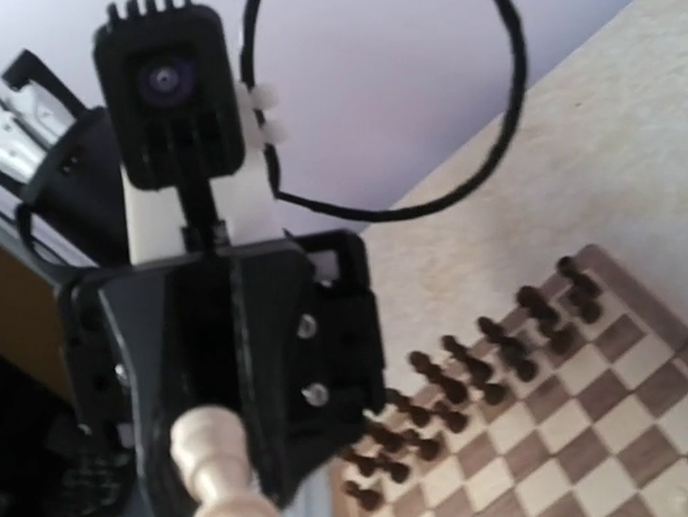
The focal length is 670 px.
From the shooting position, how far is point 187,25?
0.160m

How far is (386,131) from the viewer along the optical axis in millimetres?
858

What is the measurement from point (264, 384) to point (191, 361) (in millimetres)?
60

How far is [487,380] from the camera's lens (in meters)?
0.466

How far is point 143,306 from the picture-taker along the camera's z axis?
0.554 ft

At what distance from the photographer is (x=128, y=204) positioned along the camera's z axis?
21.0cm

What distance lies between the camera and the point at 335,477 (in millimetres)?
537

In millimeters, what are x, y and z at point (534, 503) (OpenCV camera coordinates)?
(114, 145, 376)

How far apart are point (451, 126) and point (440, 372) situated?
461mm

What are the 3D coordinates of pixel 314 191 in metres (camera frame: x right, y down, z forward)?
(-0.039, -0.090, 0.895)

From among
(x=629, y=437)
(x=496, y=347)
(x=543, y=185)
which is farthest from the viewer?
(x=543, y=185)

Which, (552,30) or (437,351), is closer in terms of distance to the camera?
(437,351)

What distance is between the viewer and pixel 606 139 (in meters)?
0.612

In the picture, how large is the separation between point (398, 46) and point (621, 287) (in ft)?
1.564

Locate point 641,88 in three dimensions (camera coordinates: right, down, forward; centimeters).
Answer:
(29.3, -16.8, 62.0)

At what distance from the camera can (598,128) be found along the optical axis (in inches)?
24.95

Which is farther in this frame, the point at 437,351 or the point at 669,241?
the point at 437,351

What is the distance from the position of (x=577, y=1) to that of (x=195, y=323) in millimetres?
766

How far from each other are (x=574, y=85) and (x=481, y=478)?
0.482 meters

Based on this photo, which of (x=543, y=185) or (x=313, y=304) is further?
(x=543, y=185)

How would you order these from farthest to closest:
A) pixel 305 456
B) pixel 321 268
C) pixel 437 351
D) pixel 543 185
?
pixel 543 185 → pixel 437 351 → pixel 321 268 → pixel 305 456

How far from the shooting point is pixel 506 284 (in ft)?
1.910

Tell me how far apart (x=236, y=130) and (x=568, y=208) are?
473 mm
